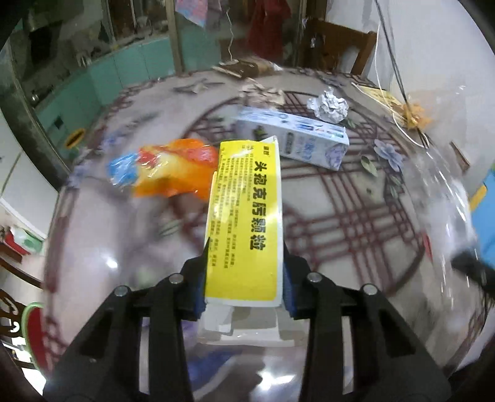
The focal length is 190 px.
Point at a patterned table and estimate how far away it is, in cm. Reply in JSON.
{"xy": [356, 223], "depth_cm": 20.0}
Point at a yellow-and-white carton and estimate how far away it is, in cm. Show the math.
Location: (247, 216)
Endpoints: (207, 221), (282, 221)
Span in the image = 282 − 207 = 75 px
Actual span ≈ 4.1 cm
Distance from the camera = focal length × actual span / span in the image = 190 × 4.1 / 75 = 10.4 cm
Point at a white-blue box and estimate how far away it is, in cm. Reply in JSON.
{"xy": [297, 139], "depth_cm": 22.6}
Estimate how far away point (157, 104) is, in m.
0.360
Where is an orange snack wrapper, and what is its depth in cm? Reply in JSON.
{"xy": [173, 170], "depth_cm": 18.0}
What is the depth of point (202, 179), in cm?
20.1
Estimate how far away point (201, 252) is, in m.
0.182
